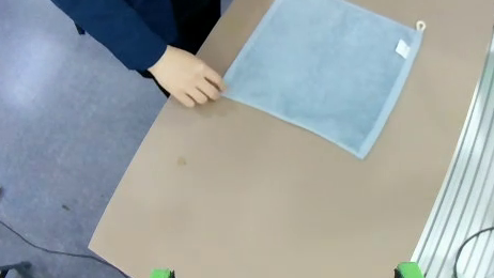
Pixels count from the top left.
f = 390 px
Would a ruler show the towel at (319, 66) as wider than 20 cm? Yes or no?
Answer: Yes
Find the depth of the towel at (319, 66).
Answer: 813 mm
